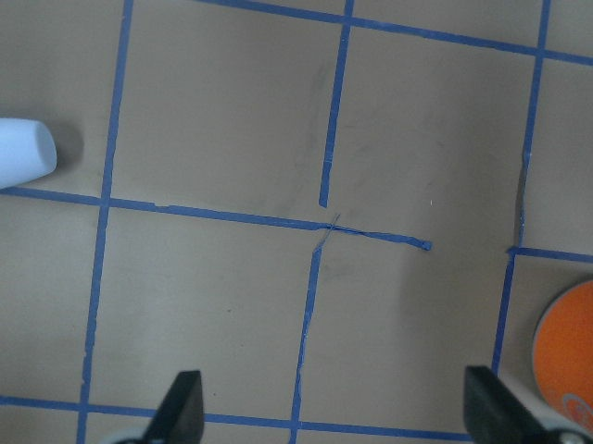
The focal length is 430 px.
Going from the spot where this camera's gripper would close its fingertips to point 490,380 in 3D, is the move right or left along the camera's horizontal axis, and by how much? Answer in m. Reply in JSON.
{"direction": "right", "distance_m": 0.047}

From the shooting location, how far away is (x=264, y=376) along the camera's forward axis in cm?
50.4

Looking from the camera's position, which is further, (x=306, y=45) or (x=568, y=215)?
(x=568, y=215)

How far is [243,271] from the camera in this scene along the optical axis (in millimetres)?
496

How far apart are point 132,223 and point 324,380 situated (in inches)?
11.36

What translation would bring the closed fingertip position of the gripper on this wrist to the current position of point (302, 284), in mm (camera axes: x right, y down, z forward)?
(-7, 13, 342)

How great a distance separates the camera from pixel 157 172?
19.03 inches

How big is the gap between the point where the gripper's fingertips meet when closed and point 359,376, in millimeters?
379

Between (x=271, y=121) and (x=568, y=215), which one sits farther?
(x=568, y=215)

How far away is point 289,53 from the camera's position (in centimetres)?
48.8

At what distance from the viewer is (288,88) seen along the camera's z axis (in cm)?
49.0

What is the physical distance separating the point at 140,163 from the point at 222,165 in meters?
0.091

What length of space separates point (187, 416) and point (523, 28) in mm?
565

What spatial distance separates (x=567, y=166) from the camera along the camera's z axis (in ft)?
1.708

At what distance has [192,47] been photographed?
48.0 centimetres

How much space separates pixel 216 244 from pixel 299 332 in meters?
0.142

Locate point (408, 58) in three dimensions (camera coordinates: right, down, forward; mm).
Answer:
(128, -192, 498)

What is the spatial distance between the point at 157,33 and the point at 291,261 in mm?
295

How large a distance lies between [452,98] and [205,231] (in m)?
0.327

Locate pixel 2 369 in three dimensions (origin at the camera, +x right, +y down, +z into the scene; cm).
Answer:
(-33.2, 16.5, 48.1)

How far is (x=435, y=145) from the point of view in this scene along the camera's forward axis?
50.6 cm

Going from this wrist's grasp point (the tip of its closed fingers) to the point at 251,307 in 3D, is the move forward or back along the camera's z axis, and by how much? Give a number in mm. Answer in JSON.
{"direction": "forward", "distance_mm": 338}

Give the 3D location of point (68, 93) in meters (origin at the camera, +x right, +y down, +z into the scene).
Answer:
(-0.253, -0.143, 0.472)

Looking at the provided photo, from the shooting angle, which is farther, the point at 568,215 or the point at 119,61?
the point at 568,215

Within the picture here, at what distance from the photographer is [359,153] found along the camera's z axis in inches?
19.67
